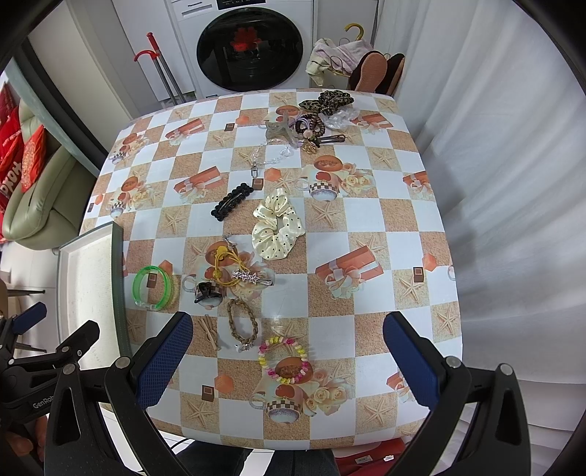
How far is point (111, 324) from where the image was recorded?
0.302m

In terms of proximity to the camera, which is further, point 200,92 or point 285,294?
point 200,92

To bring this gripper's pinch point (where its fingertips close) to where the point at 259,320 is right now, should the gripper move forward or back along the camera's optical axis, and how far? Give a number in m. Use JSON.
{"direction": "forward", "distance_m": 0.180}

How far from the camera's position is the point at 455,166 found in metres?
0.473

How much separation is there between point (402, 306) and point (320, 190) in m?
0.232

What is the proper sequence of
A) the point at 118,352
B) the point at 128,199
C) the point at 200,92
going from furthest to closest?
the point at 200,92
the point at 128,199
the point at 118,352

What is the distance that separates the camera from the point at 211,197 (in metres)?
0.377

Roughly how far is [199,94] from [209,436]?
4.547ft

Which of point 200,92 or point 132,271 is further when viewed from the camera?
point 200,92

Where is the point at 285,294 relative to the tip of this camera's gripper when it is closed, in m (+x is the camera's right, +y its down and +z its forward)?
(-0.004, 0.027, 0.191)

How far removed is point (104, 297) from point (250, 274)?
0.300 m

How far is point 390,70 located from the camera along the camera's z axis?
22.05 inches

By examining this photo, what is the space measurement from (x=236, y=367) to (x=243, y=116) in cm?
49.5

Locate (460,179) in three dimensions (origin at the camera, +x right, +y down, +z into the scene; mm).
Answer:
(494, -201, 480)

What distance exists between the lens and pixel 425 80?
1.533 feet

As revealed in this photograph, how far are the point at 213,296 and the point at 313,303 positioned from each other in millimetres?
145

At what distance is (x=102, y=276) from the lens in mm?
331

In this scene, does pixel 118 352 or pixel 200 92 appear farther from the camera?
pixel 200 92

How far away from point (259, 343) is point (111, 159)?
589 millimetres

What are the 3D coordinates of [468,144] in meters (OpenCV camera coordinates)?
(0.463, -0.271, 0.389)

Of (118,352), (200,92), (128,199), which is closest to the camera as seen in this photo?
(118,352)

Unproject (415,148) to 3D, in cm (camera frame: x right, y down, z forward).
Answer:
(28.6, -22.5, 40.6)

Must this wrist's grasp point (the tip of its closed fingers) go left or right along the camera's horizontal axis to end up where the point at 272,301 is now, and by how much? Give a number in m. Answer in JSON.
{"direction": "left", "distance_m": 0.023}

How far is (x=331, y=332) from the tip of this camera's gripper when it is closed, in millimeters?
199

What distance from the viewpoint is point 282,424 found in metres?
0.253

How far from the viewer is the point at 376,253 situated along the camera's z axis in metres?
0.335

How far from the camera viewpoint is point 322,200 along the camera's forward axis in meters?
0.367
